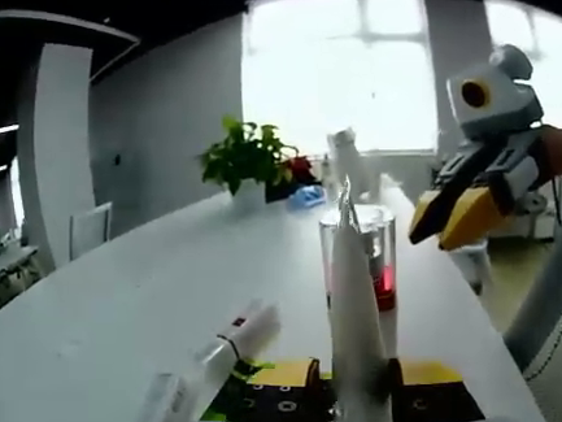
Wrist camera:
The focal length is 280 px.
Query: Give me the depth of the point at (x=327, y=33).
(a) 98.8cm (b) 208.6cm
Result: (b)
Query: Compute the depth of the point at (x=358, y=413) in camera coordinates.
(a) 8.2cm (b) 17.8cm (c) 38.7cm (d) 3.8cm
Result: (a)
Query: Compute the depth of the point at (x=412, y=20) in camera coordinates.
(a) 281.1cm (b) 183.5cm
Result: (b)
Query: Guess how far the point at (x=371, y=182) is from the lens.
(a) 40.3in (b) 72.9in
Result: (a)
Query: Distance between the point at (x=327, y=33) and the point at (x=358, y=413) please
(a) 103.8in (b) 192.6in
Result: (a)
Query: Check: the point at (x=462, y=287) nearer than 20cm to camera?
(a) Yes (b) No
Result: (b)
